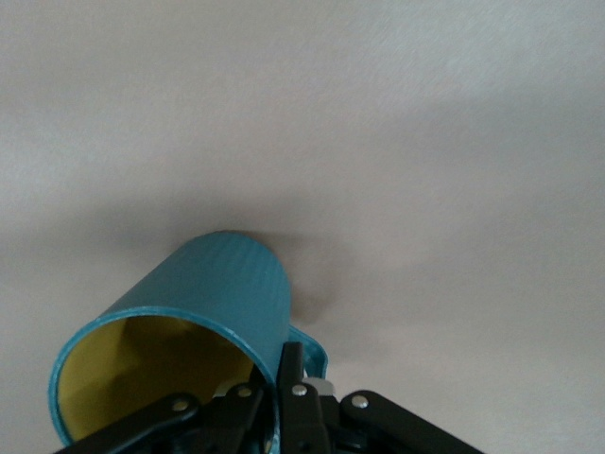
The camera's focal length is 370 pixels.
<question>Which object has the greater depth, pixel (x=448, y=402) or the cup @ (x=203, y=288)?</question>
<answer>pixel (x=448, y=402)</answer>
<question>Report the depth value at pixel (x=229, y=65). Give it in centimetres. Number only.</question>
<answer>18.1</answer>
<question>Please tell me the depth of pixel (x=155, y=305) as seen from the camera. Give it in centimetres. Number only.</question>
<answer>12.0</answer>
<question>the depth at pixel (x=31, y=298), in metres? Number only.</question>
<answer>0.222</answer>
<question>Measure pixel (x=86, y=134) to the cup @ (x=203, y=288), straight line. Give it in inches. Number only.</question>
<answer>4.7</answer>
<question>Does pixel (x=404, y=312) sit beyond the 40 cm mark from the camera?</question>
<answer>no</answer>
